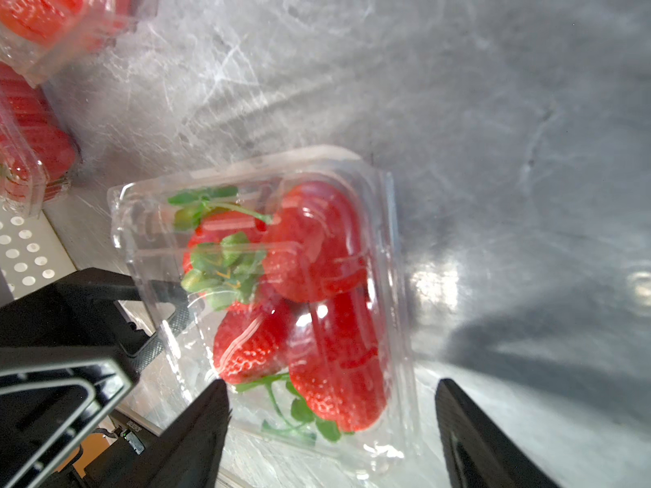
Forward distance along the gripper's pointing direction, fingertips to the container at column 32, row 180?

11.7 centimetres

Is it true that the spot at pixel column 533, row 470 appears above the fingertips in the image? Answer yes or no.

no

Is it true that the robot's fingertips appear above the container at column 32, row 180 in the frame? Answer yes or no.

no

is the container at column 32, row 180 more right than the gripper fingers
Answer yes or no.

no

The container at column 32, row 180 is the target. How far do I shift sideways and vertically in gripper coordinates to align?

20.4 centimetres to the left / 3.8 centimetres up

